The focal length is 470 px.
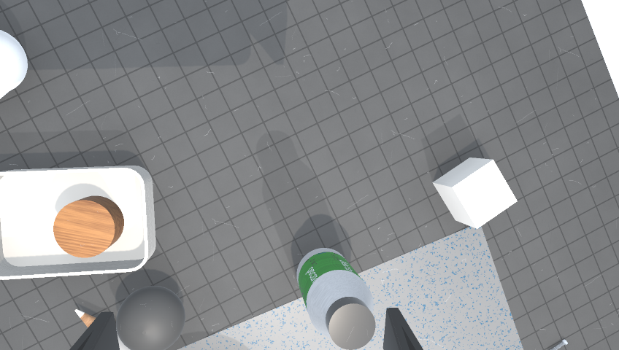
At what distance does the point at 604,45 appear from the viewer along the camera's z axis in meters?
1.339

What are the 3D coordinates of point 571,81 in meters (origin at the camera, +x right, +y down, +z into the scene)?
(0.237, -0.085, 0.428)

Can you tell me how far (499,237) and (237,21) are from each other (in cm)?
29.9

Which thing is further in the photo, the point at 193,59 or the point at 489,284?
the point at 489,284

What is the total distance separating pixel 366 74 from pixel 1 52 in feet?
0.895

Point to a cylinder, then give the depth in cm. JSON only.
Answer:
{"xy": [88, 226], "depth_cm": 35.4}

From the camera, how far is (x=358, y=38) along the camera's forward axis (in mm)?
400

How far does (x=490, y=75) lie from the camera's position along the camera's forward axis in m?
0.418

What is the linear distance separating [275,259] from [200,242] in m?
0.065

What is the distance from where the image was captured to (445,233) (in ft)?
1.390

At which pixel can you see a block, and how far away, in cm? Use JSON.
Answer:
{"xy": [475, 192], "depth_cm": 38.1}

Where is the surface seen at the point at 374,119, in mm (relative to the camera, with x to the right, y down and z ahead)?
(56, -48, 407)

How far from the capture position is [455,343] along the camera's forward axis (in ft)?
1.419

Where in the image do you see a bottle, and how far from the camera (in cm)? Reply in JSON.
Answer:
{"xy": [336, 298], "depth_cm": 31.1}

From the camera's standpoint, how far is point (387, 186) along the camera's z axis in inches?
16.27

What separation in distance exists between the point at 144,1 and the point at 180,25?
1.29 inches

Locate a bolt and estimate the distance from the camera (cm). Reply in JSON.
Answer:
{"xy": [560, 345], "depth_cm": 44.4}

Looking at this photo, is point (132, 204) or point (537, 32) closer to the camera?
point (132, 204)

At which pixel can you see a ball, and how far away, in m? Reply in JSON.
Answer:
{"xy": [150, 319], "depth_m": 0.347}

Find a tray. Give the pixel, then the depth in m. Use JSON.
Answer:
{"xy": [40, 208], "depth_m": 0.375}

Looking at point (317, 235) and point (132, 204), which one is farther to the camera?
point (317, 235)

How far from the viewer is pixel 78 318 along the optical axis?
38.8cm

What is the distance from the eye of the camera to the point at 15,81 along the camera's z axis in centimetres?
34.4
